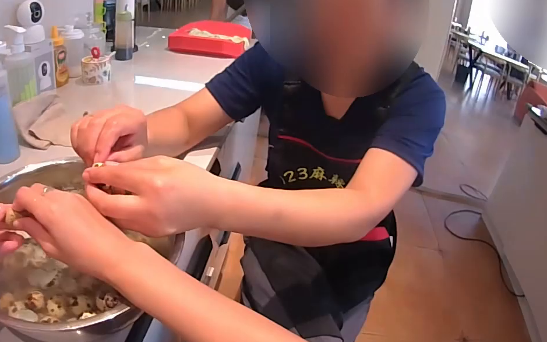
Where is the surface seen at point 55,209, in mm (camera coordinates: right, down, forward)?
(-180, 34, 258)

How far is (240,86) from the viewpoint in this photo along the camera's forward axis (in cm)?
67.6

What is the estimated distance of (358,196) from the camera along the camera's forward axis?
47.6 cm

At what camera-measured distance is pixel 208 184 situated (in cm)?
35.2

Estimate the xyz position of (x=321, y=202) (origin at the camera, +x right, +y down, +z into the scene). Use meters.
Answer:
(0.059, 0.038, 0.438)

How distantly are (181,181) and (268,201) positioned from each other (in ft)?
0.358

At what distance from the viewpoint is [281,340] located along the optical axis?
0.248m

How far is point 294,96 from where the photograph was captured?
0.676 metres

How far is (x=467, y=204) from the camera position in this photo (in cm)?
221.7

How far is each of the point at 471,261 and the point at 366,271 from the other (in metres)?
1.387

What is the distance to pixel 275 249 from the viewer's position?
701mm

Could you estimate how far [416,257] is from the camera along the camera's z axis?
179.1 centimetres

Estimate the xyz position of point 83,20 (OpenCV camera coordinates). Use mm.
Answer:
(-597, -487, 953)

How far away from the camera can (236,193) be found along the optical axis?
0.373 m
